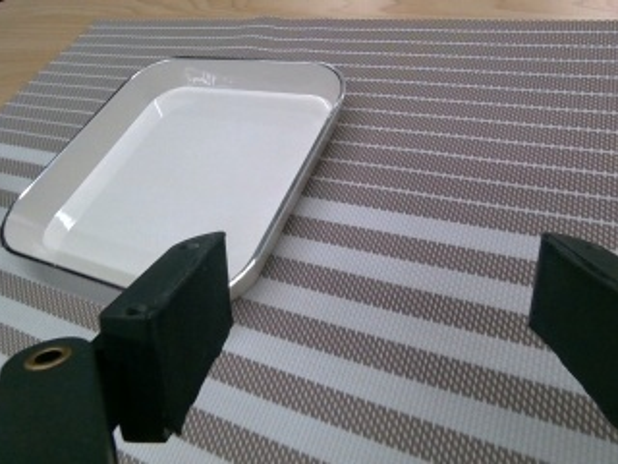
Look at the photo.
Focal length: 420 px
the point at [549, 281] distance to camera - 0.08 m
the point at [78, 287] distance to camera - 0.21 m
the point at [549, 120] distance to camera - 0.19 m
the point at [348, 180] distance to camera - 0.20 m
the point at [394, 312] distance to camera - 0.16 m
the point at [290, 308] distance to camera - 0.17 m
